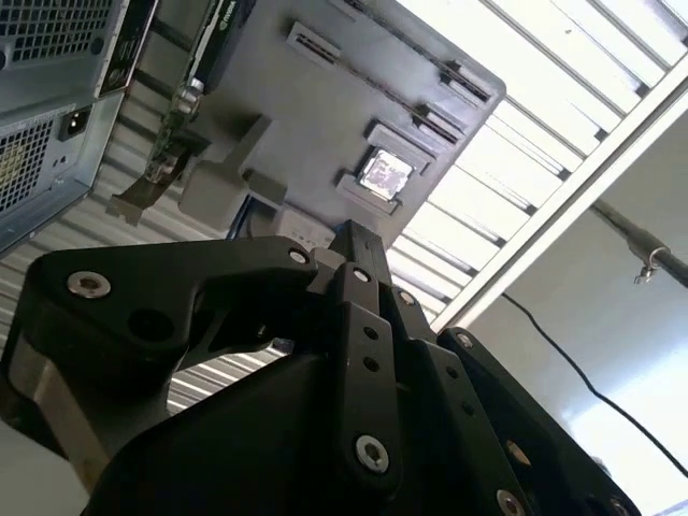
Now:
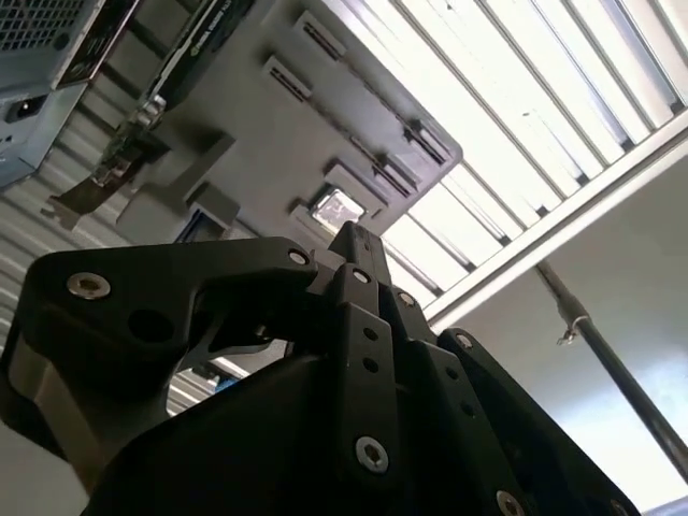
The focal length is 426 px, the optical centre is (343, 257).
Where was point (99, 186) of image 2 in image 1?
[153, 183]
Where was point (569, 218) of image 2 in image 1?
[631, 138]
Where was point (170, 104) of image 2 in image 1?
[206, 89]
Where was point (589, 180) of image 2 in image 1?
[650, 89]
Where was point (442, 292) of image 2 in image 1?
[504, 243]
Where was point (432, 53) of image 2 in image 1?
out of view
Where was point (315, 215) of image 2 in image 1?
[363, 181]
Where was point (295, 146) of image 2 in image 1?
[331, 114]
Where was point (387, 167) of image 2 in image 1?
[430, 115]
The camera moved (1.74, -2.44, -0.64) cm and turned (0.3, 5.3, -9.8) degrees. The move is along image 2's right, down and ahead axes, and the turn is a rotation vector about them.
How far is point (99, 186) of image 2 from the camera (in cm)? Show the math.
Same point in image 1: (153, 183)
Lens distortion: small
Without the rotation = (153, 183) rotated by (-0.3, -5.3, 9.8) degrees = (120, 146)
Disparity in y = 146 - 186 = -40 px
Pixels from centre = 146 - 257 = -111 px
Depth = (focal length * move down - pixels from centre * move ahead) / disparity = (426 * (-2.44) - (-111) * (-0.64)) / (-40) = (-1039.44 - 71.04) / (-40) = -1110.48 / (-40) = 27.8 cm
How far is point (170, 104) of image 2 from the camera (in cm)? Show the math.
Same point in image 1: (206, 89)
Lens distortion: small
Without the rotation = (206, 89) rotated by (-0.3, -5.3, 9.8) degrees = (193, 61)
Disparity in y = 61 - 104 = -43 px
Pixels from centre = 61 - 257 = -196 px
Depth = (focal length * move down - pixels from centre * move ahead) / disparity = (426 * (-2.44) - (-196) * (-0.64)) / (-43) = (-1039.44 - 125.44) / (-43) = -1164.88 / (-43) = 27.1 cm
